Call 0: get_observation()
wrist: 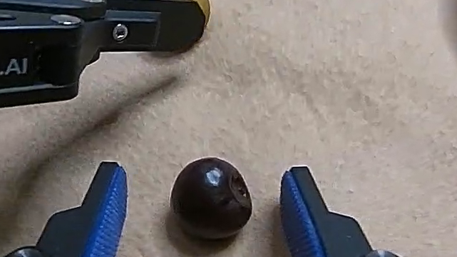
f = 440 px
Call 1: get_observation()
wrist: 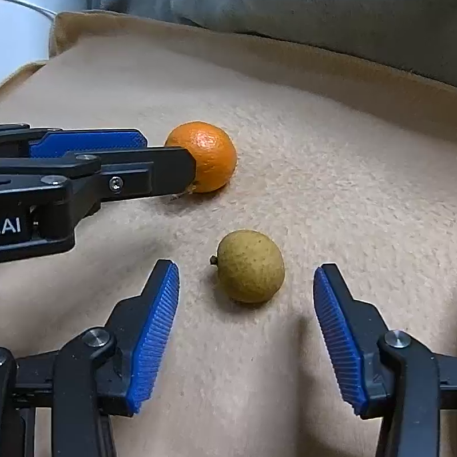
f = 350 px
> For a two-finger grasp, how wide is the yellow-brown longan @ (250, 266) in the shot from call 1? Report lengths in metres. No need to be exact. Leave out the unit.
0.03
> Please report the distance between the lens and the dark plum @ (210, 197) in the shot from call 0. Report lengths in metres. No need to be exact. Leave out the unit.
0.12
